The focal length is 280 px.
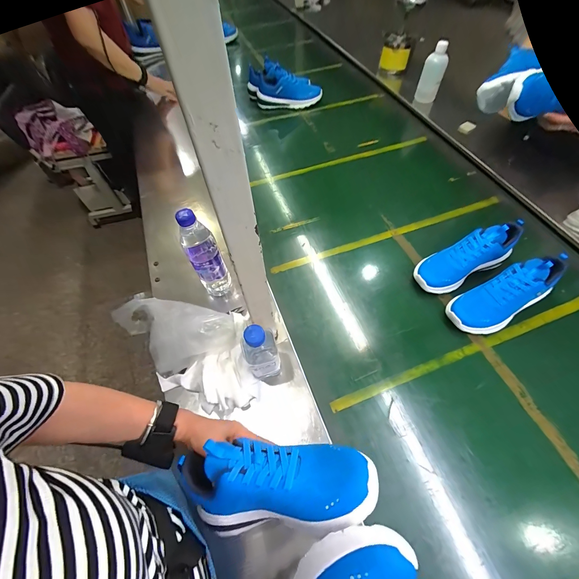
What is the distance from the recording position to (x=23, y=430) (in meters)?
0.246

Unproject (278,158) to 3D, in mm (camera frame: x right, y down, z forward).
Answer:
(-38, -456, 971)

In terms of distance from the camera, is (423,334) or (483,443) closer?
(483,443)

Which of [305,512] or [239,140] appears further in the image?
[305,512]

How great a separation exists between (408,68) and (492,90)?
685 mm

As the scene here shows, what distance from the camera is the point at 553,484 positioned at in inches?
18.12

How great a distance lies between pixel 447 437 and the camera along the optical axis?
50.1 centimetres

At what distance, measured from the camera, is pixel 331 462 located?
1.093 ft

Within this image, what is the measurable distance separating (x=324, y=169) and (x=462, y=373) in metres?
0.726

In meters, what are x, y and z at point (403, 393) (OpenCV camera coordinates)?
(0.223, 0.202, 0.546)

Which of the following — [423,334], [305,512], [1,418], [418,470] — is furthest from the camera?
[423,334]

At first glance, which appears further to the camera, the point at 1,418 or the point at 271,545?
the point at 271,545

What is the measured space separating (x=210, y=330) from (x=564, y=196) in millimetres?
1133

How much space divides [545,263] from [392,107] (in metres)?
0.855

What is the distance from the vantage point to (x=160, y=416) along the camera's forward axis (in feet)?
1.223

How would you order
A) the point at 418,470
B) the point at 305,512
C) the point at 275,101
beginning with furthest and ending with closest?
1. the point at 275,101
2. the point at 418,470
3. the point at 305,512

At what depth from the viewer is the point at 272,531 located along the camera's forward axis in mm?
490

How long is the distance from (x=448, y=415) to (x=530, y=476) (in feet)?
0.466

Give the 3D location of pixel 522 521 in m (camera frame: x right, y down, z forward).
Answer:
(0.361, 0.360, 0.433)

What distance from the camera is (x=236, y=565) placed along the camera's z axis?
0.475 m

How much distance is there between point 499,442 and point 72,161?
1.881 m

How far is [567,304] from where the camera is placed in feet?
2.054

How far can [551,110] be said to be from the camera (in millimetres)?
652
